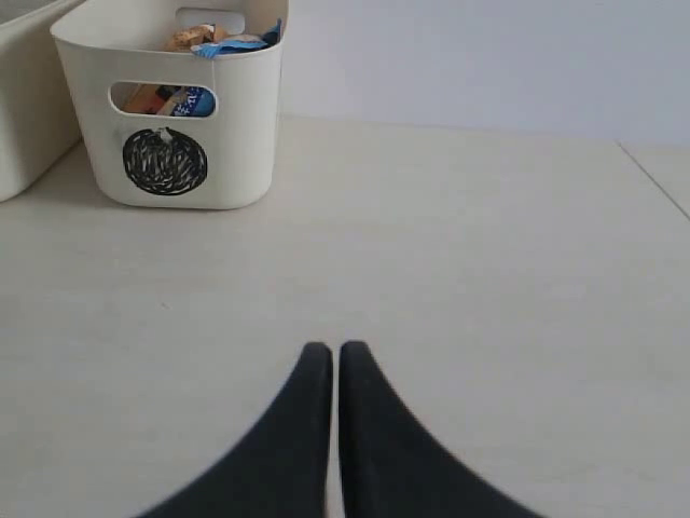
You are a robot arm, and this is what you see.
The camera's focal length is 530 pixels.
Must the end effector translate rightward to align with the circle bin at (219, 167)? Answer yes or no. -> no
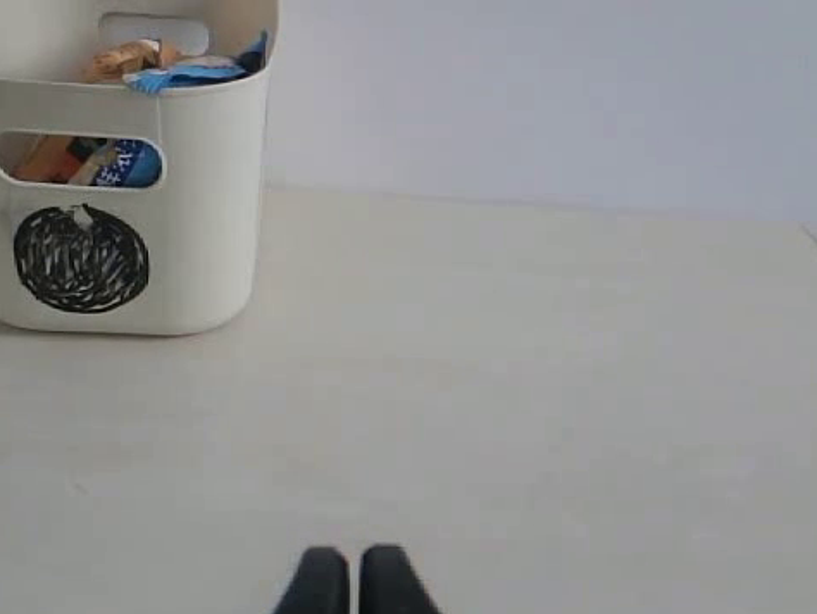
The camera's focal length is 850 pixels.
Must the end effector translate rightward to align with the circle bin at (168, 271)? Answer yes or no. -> no
